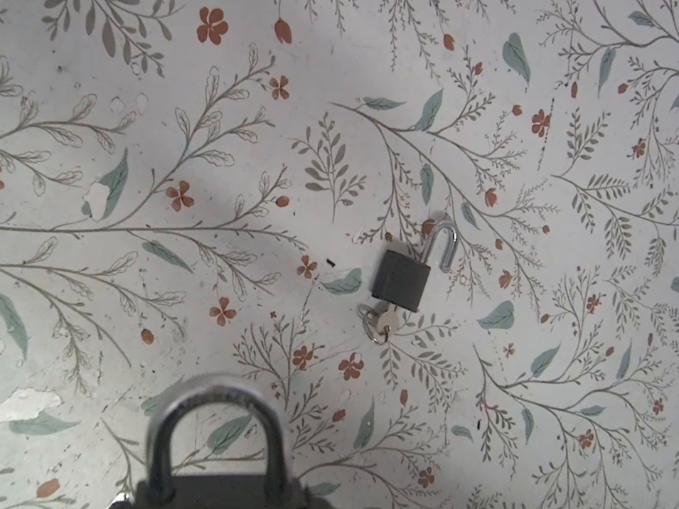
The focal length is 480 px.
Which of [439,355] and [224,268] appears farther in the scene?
[439,355]

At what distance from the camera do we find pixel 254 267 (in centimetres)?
25.7

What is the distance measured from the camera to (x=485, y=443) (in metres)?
0.378

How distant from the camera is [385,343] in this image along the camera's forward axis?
0.315 meters

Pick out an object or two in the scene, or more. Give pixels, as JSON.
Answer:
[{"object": "key ring", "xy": [369, 325]}]

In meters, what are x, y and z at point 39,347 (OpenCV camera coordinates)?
(-0.140, 0.041, 0.198)

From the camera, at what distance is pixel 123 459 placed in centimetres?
22.8

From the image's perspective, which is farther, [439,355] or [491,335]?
[491,335]

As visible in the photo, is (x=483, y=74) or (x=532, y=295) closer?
(x=483, y=74)

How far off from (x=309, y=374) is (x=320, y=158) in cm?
11.8

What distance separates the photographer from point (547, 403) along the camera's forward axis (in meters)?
0.410

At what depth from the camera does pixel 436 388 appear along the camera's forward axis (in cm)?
34.5

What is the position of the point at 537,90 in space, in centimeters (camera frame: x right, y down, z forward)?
(12.4, -10.2, 35.7)

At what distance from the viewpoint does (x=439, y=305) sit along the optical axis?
33.5cm

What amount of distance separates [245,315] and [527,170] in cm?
22.0

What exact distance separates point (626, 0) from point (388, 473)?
13.77 inches

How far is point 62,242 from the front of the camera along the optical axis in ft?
0.652

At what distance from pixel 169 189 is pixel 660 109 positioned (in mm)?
388
